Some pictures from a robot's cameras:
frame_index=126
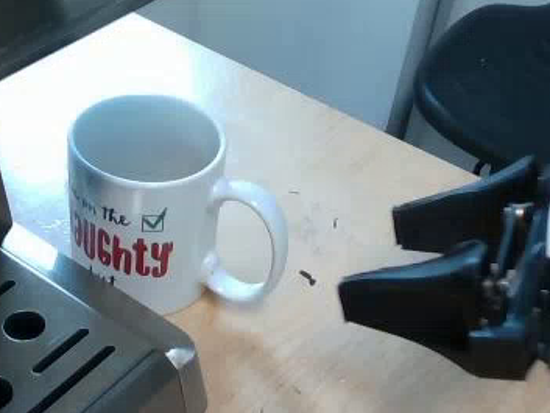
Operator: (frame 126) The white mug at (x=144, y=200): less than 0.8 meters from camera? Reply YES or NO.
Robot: YES
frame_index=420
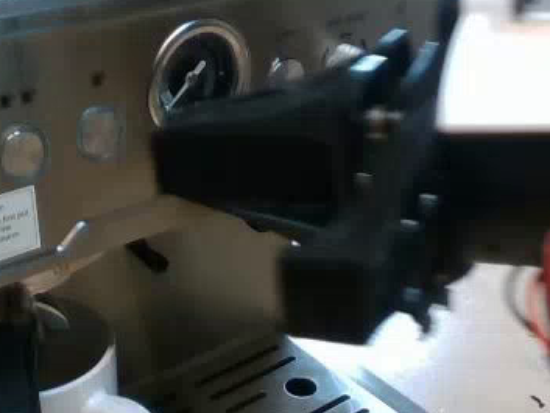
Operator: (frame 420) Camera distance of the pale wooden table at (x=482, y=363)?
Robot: About 0.679 meters from the camera.
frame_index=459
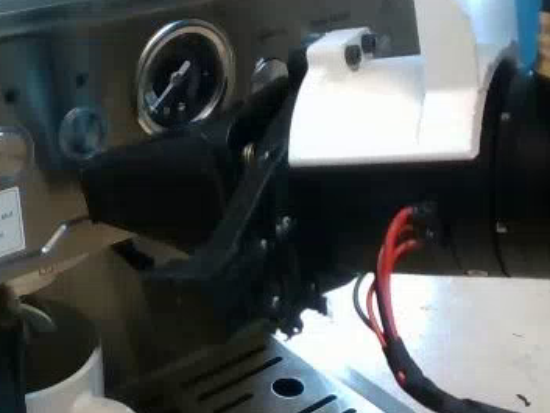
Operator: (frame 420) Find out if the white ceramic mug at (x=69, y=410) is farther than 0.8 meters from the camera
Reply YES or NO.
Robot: NO
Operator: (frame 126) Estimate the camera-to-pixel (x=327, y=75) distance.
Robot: Maybe 1.494 meters.
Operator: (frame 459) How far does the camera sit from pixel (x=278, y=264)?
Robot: About 0.251 meters.
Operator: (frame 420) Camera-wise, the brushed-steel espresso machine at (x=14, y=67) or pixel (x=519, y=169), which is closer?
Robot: Pixel (x=519, y=169), I think.
